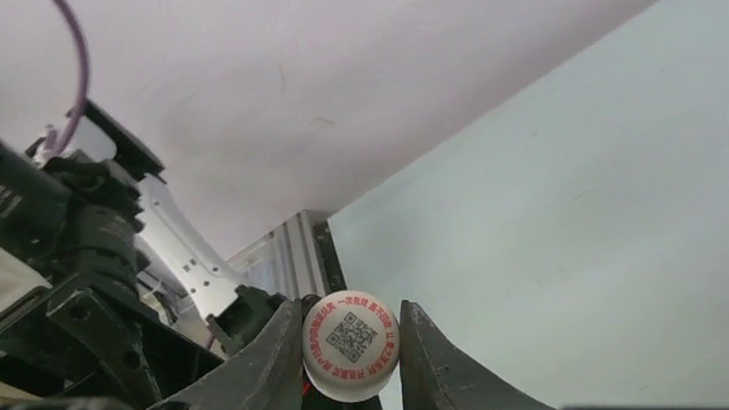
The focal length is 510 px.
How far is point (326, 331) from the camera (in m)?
0.14
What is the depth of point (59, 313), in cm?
22.7
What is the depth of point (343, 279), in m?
0.73
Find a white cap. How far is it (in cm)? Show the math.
Pixel: (350, 328)
Edges: (350, 291), (350, 401)
Span in the image = 401 - 291 = 110 px
Physical span ~ 3.0 cm
Depth = focal length * physical span / span in the image = 510 * 3.0 / 110 = 13.9 cm
